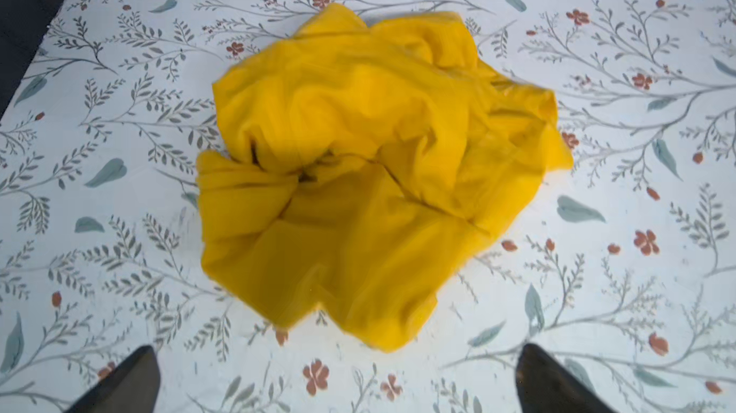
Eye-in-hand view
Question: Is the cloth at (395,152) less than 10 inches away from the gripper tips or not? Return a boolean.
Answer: True

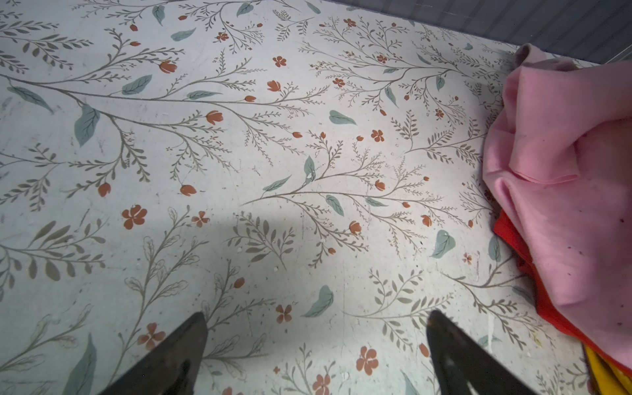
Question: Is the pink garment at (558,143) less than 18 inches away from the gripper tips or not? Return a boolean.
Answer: True

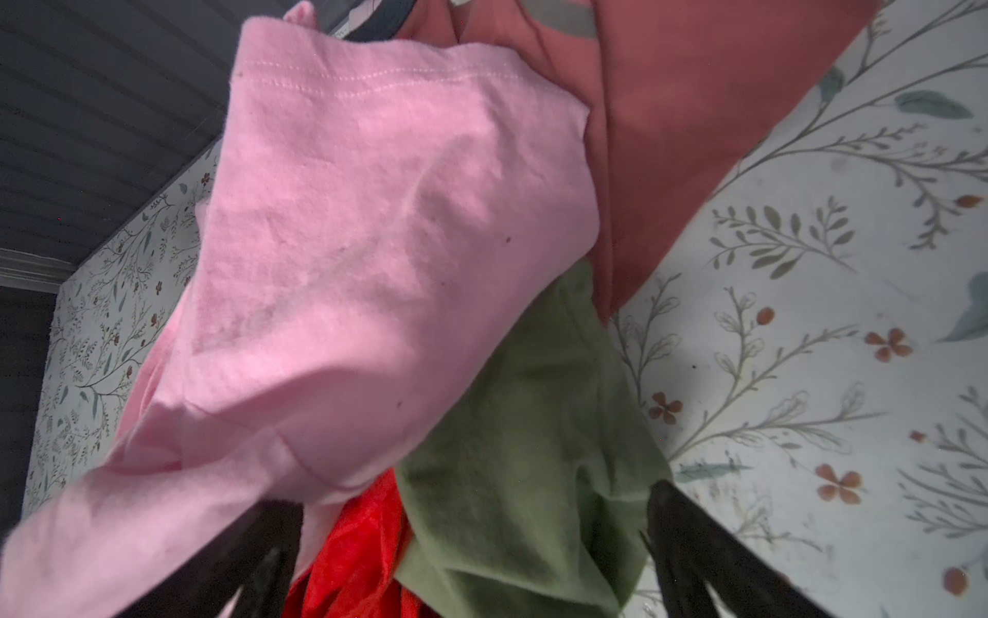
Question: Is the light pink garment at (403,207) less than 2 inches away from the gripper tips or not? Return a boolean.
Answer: False

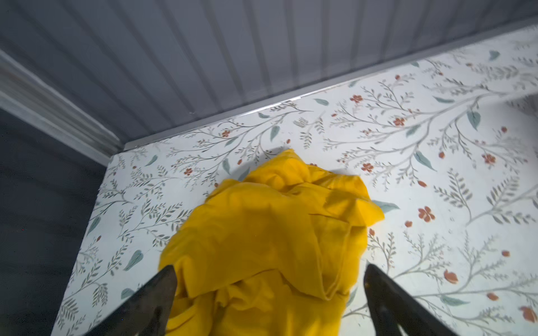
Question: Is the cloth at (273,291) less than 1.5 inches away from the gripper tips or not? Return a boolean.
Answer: False

